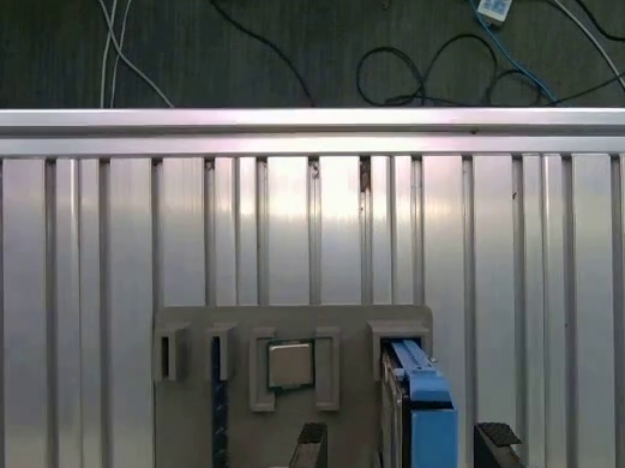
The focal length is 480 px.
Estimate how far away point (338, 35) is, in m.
1.220
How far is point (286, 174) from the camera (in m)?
0.369
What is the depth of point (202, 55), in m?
1.207
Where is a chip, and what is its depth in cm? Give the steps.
Location: (289, 365)
Edges: (290, 341), (290, 389)
Size in pixels = 389 - 341 = 48 px
Actual size ≈ 3.5 cm
Depth = focal length × actual size / size in pixels = 480 × 3.5 / 48 = 35.0 cm
